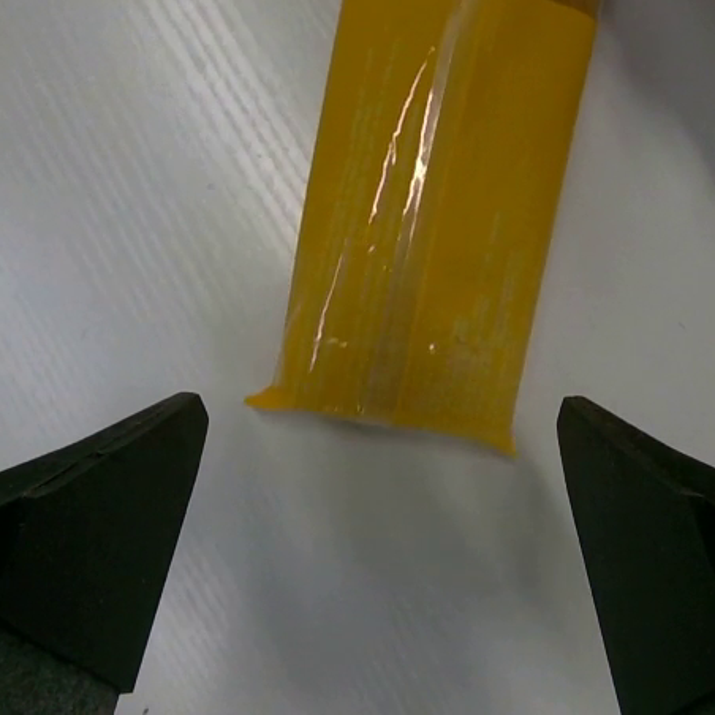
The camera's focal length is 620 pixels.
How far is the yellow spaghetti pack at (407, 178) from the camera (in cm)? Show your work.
Physical size ≈ 8.0 cm
Edge pixels: (313, 160), (556, 207)
Size in pixels = √((556 − 313)² + (207 − 160)²) = 248 px
Distance = focal length × physical size ÷ size in pixels = 620 × 8.0 ÷ 248 = 20.0 cm
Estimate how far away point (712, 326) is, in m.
0.233
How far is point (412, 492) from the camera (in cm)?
22.0
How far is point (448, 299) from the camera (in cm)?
19.2
